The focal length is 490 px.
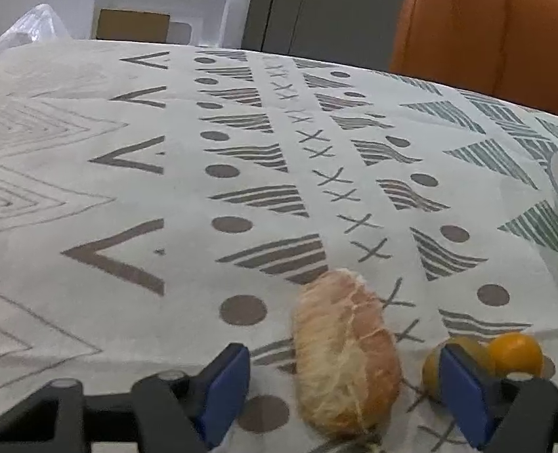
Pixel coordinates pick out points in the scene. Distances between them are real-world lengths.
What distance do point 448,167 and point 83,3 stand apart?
155.4cm

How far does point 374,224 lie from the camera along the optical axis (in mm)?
239

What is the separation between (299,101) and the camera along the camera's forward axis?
369 millimetres

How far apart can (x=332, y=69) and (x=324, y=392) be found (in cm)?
36.1

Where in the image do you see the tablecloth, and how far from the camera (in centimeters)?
(25, 195), 21.9 centimeters

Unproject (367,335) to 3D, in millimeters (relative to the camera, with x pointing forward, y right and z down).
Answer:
(166, 31, 38)

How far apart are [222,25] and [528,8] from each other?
1.079 metres

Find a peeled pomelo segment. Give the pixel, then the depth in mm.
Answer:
[346,352], 164 mm

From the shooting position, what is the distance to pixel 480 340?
0.195 metres

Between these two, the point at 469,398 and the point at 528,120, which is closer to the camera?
the point at 469,398

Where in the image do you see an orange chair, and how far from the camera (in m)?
(497, 31), 0.708 m

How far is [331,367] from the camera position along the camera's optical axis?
16.1 cm

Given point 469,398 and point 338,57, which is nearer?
point 469,398

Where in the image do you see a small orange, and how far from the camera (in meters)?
[515, 354], 0.166 meters

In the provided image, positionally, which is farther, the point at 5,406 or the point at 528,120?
the point at 528,120

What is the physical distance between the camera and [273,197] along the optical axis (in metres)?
0.250

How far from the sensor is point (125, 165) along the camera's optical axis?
0.253 metres

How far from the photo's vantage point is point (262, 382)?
0.540 ft

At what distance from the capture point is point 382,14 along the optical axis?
1575 millimetres

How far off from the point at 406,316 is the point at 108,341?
0.119 m

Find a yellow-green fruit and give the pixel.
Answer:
(432,372)

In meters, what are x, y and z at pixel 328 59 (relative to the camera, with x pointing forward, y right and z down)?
(1.660, 0.165, -0.594)
